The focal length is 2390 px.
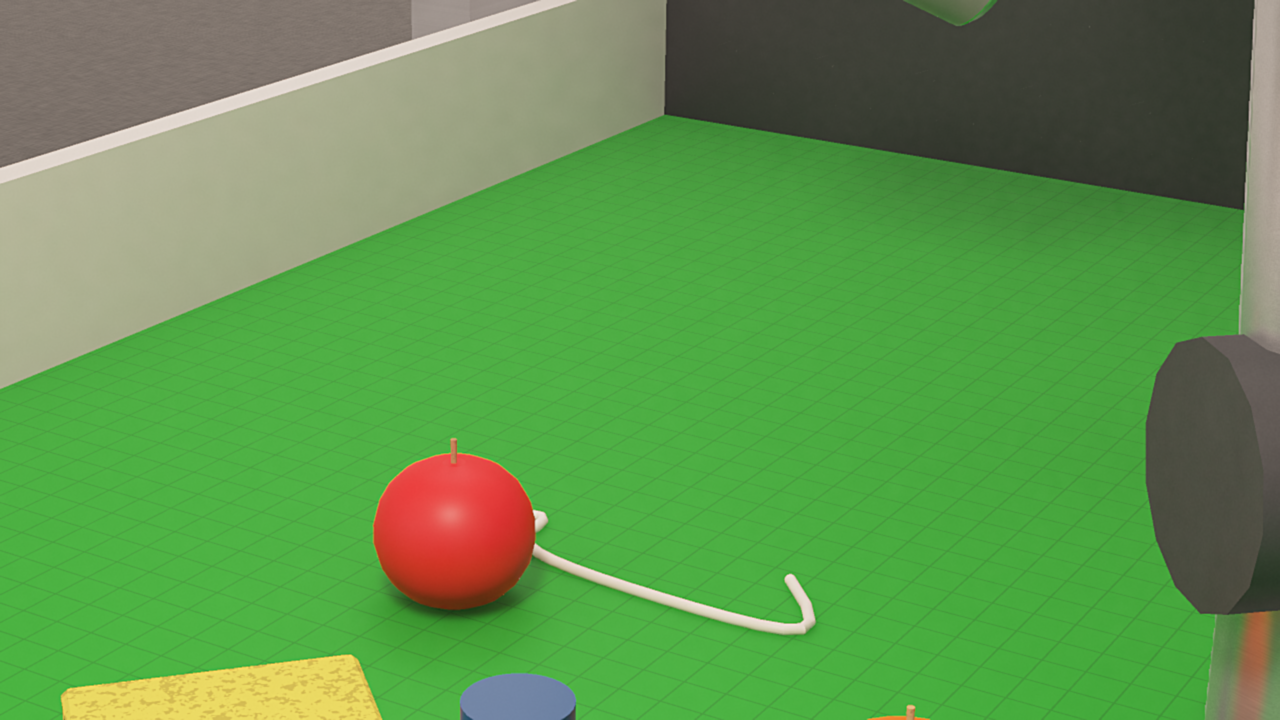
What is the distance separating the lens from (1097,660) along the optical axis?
3.154 feet

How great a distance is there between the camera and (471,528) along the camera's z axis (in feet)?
3.157

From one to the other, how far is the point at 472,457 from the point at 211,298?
0.411 m

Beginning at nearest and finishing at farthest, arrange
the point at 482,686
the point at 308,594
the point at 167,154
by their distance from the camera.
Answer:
the point at 482,686, the point at 308,594, the point at 167,154

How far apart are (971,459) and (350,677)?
1.334 ft

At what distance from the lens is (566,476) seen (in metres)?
1.129

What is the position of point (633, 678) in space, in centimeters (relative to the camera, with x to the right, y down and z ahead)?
(-0.3, 12.5, 94.1)

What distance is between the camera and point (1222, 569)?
0.727 metres

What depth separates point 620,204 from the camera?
154.9 cm

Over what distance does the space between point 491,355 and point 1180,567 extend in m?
0.585

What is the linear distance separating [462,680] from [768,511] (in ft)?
0.691

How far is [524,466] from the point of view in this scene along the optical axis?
1139 mm

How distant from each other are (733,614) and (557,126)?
0.715 m

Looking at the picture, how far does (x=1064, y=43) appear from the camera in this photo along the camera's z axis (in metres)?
1.589

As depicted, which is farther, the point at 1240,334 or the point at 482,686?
the point at 1240,334

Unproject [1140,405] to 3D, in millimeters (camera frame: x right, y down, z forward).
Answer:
(257, 23, 1227)

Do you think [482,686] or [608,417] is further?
[608,417]

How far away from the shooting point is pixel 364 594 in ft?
3.305

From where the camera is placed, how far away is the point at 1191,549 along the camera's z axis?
0.748m

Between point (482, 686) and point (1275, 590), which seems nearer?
point (482, 686)

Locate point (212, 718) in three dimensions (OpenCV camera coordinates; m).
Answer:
(-0.147, 0.124, 0.824)

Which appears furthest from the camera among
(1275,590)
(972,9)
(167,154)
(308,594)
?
(167,154)

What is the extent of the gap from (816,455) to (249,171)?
15.80 inches
